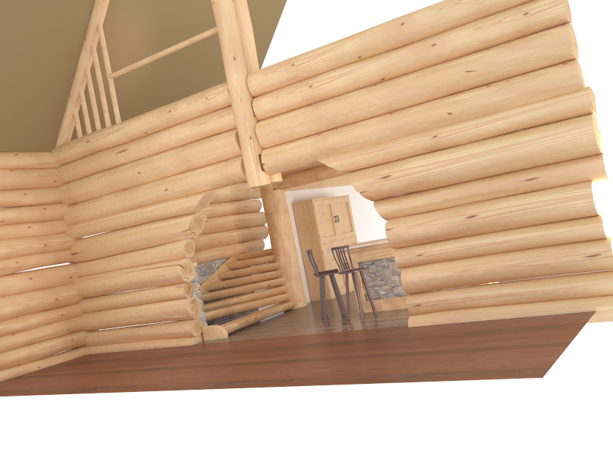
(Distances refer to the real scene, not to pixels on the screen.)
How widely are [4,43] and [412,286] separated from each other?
27.9 feet

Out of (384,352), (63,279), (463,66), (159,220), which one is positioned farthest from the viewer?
(63,279)

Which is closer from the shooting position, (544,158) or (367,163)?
(544,158)

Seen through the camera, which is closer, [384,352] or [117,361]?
[384,352]

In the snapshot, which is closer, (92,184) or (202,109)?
(202,109)

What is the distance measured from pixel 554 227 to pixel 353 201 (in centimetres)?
994

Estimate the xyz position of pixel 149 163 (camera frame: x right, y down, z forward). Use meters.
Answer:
(-2.97, -1.25, 12.39)

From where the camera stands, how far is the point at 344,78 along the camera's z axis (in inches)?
398

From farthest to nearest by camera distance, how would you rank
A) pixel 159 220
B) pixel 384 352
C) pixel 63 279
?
pixel 63 279 → pixel 159 220 → pixel 384 352

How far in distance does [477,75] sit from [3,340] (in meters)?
9.76

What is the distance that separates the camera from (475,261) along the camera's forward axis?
364 inches

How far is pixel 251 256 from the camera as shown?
1557 centimetres

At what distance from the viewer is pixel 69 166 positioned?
541 inches

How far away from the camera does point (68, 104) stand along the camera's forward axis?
44.7ft

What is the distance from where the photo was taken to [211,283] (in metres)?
14.8

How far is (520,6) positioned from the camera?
870cm

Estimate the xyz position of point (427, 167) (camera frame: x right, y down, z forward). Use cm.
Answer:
(173, -89, 940)

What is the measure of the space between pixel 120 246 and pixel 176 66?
4.92 m

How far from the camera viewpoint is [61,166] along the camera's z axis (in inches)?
549

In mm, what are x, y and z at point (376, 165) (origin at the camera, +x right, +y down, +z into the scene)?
(1073, -989, 10059)

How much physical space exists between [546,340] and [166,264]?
750 cm

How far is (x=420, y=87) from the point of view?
9.41m

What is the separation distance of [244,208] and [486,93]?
27.4ft
